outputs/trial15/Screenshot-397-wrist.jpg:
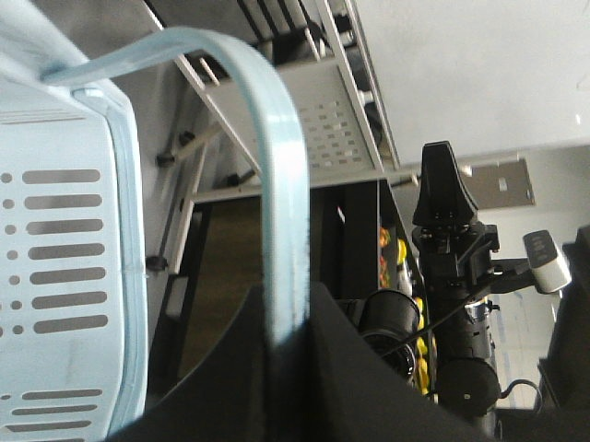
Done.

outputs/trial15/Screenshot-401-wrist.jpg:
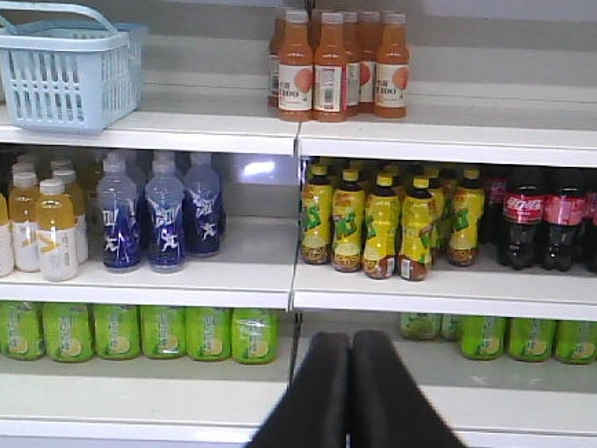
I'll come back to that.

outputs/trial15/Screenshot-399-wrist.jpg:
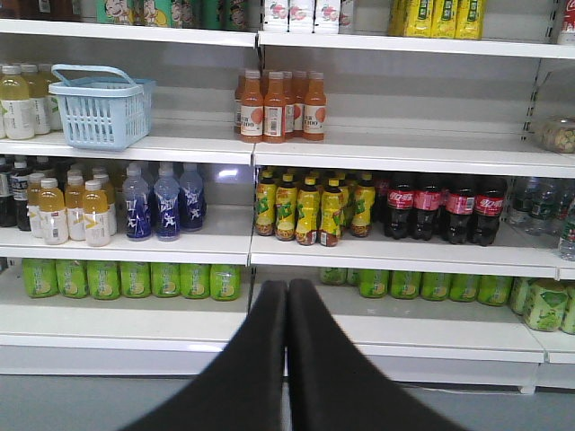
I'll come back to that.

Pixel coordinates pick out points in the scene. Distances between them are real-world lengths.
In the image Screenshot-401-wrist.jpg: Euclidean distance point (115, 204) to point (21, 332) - 15.8 in
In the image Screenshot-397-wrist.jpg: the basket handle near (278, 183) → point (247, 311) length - 1.3 in
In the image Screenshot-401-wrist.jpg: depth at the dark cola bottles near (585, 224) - 53.5 in
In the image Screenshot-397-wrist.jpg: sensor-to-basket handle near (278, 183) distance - 3.3 in
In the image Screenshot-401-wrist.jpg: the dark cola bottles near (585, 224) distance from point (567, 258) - 3.2 in
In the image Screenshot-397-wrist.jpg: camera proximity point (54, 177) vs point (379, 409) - point (379, 409)
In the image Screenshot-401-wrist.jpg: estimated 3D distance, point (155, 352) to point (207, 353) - 4.5 in
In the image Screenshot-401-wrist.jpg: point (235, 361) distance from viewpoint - 59.5 in
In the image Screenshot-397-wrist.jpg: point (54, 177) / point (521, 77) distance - 39.5 in
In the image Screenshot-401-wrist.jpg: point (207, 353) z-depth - 59.2 in
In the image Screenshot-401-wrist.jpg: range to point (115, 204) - 51.1 in
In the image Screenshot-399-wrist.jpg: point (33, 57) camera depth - 55.5 in
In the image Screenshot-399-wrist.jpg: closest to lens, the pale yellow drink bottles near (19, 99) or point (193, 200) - the pale yellow drink bottles near (19, 99)
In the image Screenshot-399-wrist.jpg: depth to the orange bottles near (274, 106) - 48.6 in
